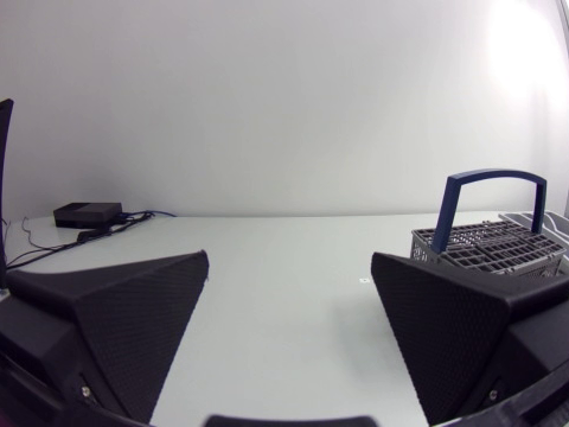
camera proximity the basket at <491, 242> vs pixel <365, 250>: The basket at <491, 242>
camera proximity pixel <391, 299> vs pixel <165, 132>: Pixel <391, 299>
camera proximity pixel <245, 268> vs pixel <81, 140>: Pixel <245, 268>
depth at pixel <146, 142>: 74.7 cm
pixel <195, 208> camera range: 81.5 cm
